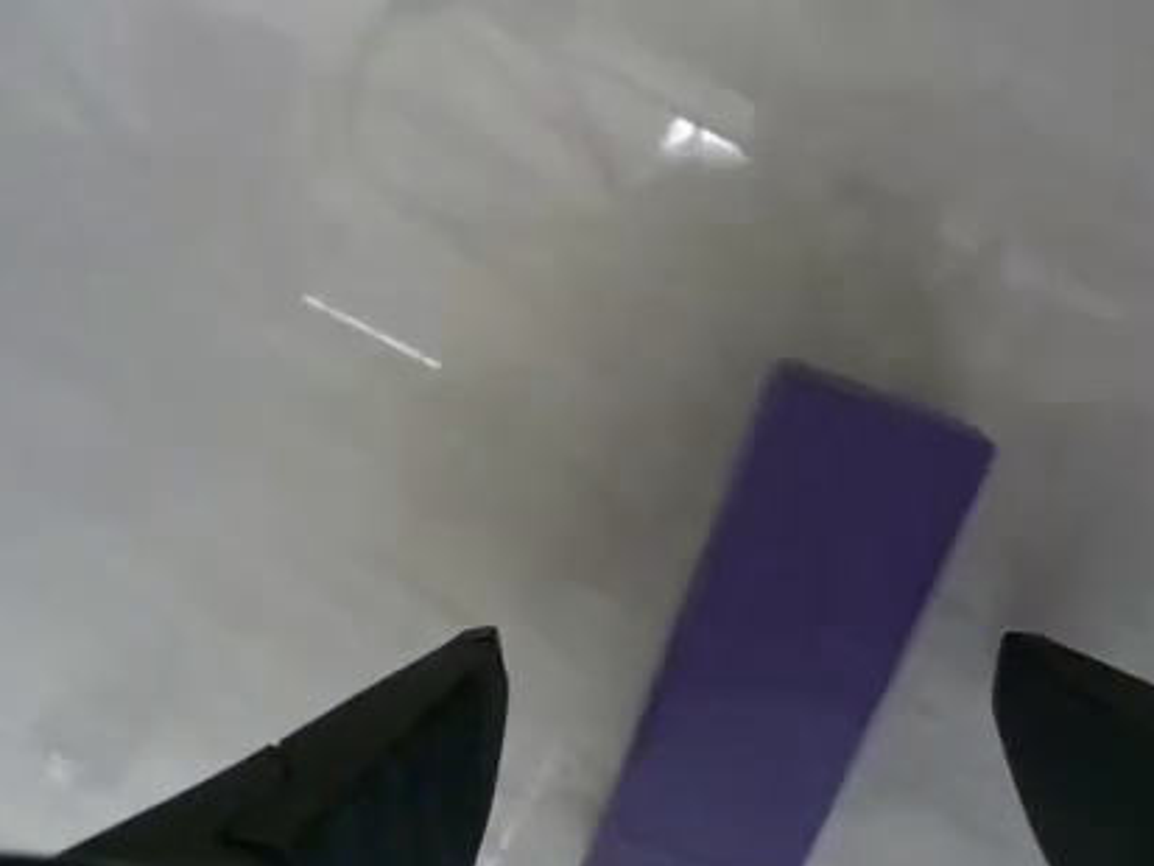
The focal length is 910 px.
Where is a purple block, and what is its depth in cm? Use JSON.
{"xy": [783, 677], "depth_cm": 10.4}
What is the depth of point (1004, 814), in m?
0.118
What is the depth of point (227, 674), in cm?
12.8
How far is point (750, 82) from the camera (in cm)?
10.3
